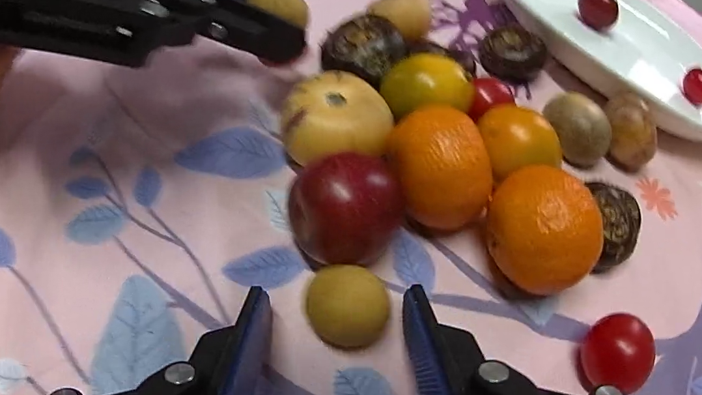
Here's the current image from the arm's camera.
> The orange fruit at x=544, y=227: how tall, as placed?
approx. 4.0 cm
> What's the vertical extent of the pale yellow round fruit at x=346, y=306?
approx. 2.0 cm
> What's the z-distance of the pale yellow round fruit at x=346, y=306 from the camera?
approx. 11.3 cm
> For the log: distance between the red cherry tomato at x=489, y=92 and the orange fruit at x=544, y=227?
approx. 8.5 cm
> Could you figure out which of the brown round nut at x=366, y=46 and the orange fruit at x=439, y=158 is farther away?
the brown round nut
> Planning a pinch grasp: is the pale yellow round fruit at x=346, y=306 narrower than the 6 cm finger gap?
yes
